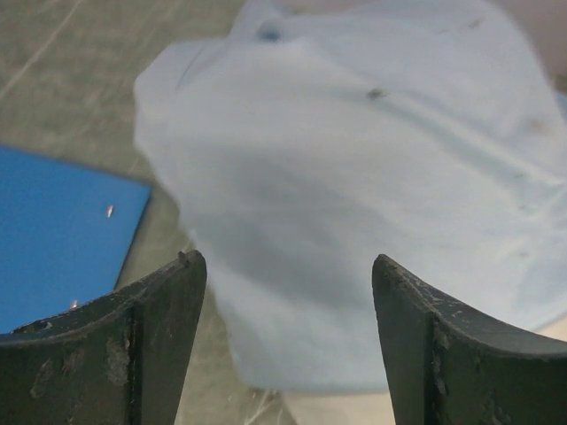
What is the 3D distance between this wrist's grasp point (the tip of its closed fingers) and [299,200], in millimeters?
88

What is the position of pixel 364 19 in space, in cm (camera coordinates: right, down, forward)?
(5.8, -13.7, 26.8)

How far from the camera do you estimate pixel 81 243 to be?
35.1cm

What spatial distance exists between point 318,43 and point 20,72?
1.052ft

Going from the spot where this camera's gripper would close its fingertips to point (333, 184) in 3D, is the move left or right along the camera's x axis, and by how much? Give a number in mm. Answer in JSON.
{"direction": "right", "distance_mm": 28}

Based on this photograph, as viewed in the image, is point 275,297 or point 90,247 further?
point 90,247

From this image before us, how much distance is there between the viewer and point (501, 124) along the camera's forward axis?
0.255 metres

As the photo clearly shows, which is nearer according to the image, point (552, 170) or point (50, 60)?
point (552, 170)

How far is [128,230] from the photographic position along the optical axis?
14.15 inches

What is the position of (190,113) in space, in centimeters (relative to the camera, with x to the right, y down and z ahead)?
(-6.0, -6.5, 25.5)

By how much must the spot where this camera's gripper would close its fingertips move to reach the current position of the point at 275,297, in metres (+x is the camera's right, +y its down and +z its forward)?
(-0.007, 0.037, 0.103)

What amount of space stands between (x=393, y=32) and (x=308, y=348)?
222 mm

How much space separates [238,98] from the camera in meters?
0.243

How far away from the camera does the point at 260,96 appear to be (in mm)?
240

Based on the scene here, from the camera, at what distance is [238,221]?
253 millimetres

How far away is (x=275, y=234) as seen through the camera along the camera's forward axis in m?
0.243

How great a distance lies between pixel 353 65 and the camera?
0.246 m

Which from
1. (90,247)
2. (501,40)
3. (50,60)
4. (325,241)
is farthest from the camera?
(50,60)

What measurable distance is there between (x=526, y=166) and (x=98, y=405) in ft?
0.864

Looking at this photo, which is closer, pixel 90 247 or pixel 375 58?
pixel 375 58

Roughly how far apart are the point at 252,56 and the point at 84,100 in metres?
0.236

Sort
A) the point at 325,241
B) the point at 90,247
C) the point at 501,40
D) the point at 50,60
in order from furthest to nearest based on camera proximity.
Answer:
1. the point at 50,60
2. the point at 90,247
3. the point at 501,40
4. the point at 325,241

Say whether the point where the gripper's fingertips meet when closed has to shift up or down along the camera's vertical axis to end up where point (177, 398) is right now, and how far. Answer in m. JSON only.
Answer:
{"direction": "down", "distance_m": 0.040}

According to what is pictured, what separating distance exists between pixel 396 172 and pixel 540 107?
0.461 ft

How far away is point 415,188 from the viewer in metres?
0.227

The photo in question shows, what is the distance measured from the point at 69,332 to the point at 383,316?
3.56 inches

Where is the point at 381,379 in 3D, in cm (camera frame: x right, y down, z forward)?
(5.9, 10.0, 22.4)
